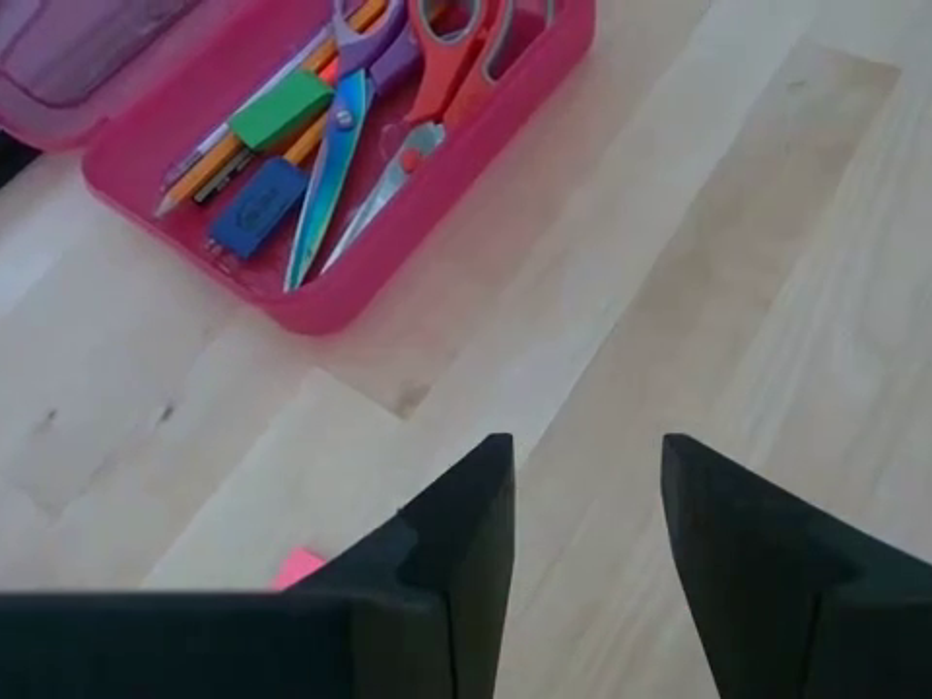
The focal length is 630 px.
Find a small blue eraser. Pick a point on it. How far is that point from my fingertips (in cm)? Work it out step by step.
Where the fingertips would meet: at (591, 465), depth ≈ 11.0 cm
Small blue eraser: at (270, 193), depth ≈ 27.5 cm
Ahead = object depth − fingertip depth = 27.5 − 11.0 = 16.5 cm
Right of the fingertips ≈ -12.5 cm
Down from the fingertips ≈ -9.0 cm
Straight-line distance = √(ahead² + right² + down²) = √(16.5² + (-12.5)² + (-9.0)²) = 22.6 cm
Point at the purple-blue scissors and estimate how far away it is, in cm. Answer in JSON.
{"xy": [379, 55], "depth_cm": 29.6}
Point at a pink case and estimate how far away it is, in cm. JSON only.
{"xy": [115, 76], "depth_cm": 28.4}
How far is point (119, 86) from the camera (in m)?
0.280
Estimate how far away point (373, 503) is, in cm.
22.4
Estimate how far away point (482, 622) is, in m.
0.078
